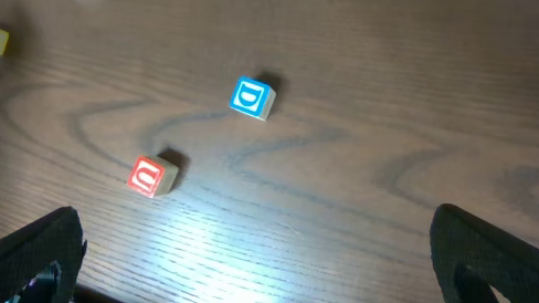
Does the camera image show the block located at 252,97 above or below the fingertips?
above

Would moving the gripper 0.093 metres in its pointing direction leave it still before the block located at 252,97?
yes

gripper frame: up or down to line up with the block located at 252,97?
down

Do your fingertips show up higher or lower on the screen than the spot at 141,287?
higher

